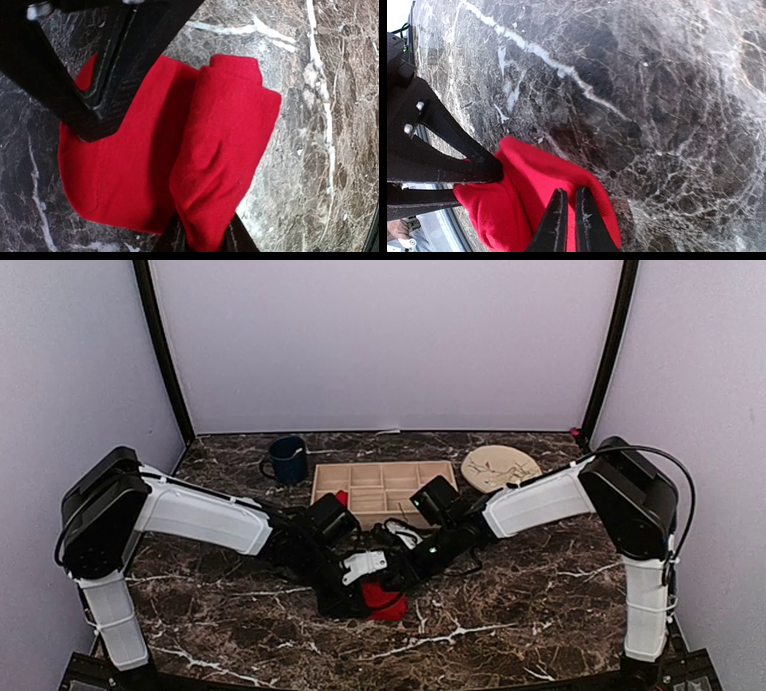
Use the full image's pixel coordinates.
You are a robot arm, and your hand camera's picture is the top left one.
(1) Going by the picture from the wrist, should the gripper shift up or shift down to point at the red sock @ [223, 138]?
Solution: Up.
